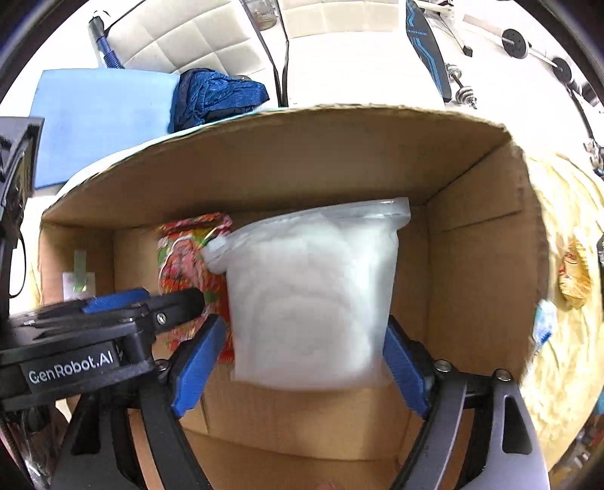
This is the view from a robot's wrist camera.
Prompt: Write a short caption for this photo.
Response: A robotic gripper with blue pads reaches into an open cardboard box around a white plastic pouch.

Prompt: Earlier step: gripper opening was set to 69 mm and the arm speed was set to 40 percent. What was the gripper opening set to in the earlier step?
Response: The gripper opening was set to 69 mm.

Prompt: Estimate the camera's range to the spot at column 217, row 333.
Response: 3.7 inches

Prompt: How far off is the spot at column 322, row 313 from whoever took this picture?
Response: 4.0 inches

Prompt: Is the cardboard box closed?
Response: No, the cardboard box is open at the top.

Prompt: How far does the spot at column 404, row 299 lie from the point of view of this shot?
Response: 5.5 inches

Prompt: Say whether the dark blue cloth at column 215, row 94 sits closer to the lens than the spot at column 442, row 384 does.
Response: no

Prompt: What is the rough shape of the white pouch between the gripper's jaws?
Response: Roughly rectangular, with soft edges

